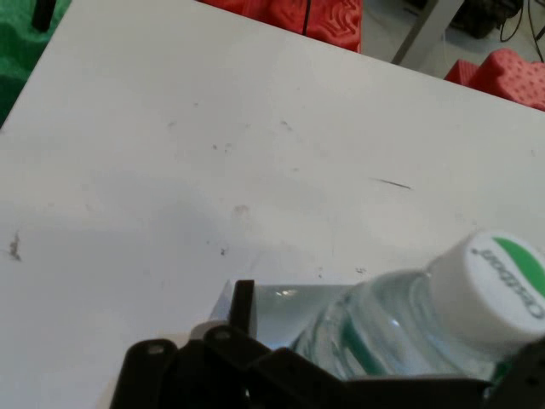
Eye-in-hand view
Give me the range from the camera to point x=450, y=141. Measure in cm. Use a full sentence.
Looking through the camera, point x=450, y=141 is about 48.2 centimetres away.
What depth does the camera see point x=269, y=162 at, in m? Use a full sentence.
The depth of point x=269, y=162 is 0.402 metres.
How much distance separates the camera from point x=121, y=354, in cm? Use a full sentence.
Measured from the camera, point x=121, y=354 is 28.5 centimetres away.
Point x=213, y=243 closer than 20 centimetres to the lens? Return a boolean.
false
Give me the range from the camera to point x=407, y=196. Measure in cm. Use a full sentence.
Point x=407, y=196 lies at roughly 42.4 centimetres from the camera.
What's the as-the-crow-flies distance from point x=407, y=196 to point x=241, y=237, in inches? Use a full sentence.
A string stretched from point x=407, y=196 to point x=241, y=237 would measure 6.0 inches.
